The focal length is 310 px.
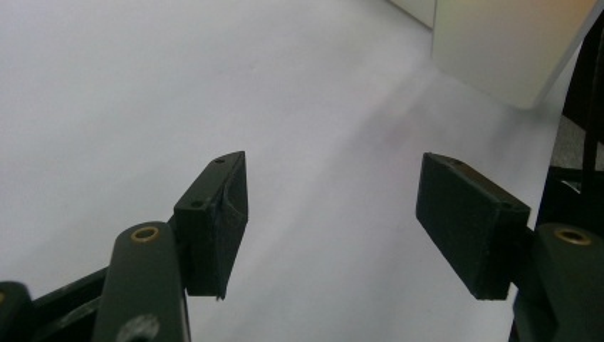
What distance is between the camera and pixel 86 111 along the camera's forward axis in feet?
0.623

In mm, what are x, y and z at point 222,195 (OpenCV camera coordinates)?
(-21, 6, 80)

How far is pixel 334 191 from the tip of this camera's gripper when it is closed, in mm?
99

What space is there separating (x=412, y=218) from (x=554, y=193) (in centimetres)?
18.4

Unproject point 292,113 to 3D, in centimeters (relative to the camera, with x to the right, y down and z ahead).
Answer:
(-0.7, -4.3, 23.1)

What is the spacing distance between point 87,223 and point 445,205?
171mm

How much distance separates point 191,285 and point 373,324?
0.442 ft

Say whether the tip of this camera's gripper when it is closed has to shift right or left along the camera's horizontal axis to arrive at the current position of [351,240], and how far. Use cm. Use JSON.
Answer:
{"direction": "right", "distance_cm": 2.1}

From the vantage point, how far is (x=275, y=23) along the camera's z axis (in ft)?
0.898

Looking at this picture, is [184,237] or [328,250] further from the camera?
[328,250]

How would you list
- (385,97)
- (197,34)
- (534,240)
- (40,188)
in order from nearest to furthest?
1. (534,240)
2. (40,188)
3. (197,34)
4. (385,97)

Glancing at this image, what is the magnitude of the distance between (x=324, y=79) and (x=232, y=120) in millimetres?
89

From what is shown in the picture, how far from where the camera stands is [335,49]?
277 millimetres

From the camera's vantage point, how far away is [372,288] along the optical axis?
0.608 ft

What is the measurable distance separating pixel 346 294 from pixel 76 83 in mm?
214

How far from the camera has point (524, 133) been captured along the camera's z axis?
0.959 feet

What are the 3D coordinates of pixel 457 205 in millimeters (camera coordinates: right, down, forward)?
(43, 10, 85)

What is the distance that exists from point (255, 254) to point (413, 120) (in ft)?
0.569

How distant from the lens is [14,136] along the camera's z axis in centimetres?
17.2

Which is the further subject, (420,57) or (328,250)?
(420,57)

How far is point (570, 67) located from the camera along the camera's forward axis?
14.63 inches

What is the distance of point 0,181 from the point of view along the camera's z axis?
160 millimetres

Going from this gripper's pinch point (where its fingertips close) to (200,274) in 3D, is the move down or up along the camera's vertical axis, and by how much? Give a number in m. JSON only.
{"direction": "down", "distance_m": 0.023}

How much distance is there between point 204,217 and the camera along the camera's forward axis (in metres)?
0.071

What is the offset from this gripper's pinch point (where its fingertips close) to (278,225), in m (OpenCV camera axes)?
(-0.024, 0.031, 0.077)

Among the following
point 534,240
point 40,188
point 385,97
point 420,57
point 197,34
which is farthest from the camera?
point 420,57

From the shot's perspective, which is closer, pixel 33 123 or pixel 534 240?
pixel 534 240
